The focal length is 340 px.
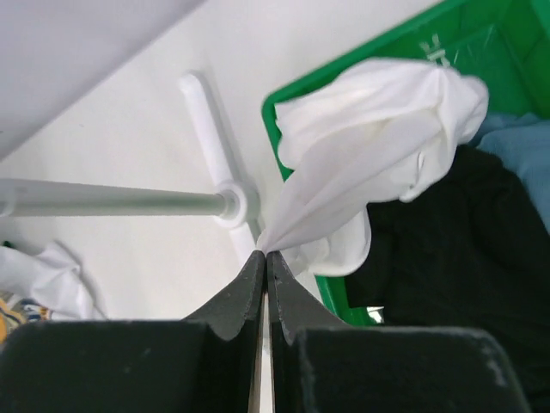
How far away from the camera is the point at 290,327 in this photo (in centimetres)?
6.9

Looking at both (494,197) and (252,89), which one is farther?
(252,89)

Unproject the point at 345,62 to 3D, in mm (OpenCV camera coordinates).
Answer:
(66, -139, 317)

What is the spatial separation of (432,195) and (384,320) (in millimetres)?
127

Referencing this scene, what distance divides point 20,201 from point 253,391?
207 mm

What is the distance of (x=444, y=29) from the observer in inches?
12.15

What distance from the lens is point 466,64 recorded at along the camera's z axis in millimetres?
329

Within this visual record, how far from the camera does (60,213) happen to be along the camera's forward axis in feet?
0.747

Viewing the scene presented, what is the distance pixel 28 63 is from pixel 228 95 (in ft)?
0.983

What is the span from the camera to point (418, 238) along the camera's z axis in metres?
0.276

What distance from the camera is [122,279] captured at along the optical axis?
0.507 metres

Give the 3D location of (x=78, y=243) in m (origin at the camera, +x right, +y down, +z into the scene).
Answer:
(-0.324, 0.056, 0.552)

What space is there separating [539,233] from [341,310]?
17.1 cm

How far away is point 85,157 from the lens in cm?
55.4

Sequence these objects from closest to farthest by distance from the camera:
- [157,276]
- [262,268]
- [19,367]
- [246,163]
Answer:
1. [19,367]
2. [262,268]
3. [246,163]
4. [157,276]

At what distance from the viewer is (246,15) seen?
0.435 metres

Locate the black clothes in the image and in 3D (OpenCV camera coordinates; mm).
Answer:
(463,241), at (147, 25, 260)

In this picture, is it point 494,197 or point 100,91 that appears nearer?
point 494,197
